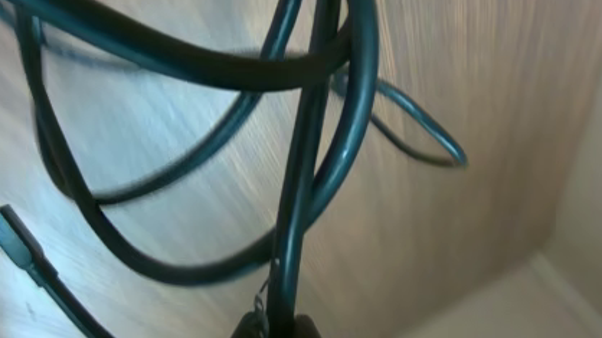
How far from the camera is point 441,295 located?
80.0cm

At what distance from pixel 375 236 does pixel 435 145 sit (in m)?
0.134

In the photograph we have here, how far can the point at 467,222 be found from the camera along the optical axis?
633mm

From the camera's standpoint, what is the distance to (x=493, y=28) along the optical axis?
388 mm

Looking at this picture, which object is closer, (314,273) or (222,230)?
(222,230)

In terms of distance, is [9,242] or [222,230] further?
[222,230]

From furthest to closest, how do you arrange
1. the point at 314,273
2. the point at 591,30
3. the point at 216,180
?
the point at 314,273 → the point at 591,30 → the point at 216,180

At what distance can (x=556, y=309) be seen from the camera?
0.812m

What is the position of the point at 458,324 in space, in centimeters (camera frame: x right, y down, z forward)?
(28.2, 27.9, 84.5)

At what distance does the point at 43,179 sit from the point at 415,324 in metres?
0.724

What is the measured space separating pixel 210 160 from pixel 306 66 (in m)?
0.267

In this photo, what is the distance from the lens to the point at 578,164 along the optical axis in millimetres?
638

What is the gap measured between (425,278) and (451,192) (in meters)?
0.209

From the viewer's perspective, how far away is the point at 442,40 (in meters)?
0.370

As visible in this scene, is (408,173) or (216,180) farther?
(408,173)

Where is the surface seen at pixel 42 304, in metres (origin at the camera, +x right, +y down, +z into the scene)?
(-0.209, 0.110, 0.366)

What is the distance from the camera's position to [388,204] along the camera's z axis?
1.665ft

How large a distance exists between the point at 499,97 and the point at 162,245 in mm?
344

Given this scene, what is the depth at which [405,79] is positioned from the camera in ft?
1.253

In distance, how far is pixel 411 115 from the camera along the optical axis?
1.369 ft

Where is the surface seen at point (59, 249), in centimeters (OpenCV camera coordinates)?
(-17.8, 5.9, 33.4)

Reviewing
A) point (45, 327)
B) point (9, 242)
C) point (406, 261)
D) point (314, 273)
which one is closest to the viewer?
point (9, 242)

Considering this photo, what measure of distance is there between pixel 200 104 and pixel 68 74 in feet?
0.273
